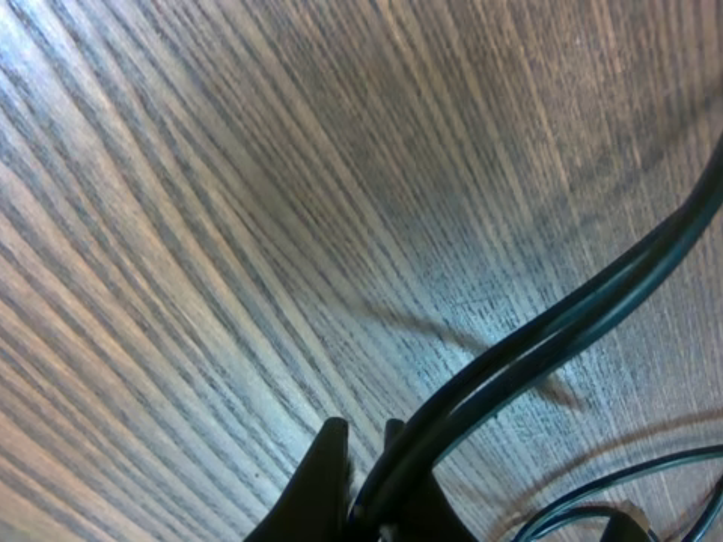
The estimated depth of the point at (411,304) from the camera is 11.2 centimetres.
The estimated depth of the point at (652,327) from the camera is 12.3 centimetres.
In camera coordinates, the point at (342,354) has a depth of 11.9 centimetres.
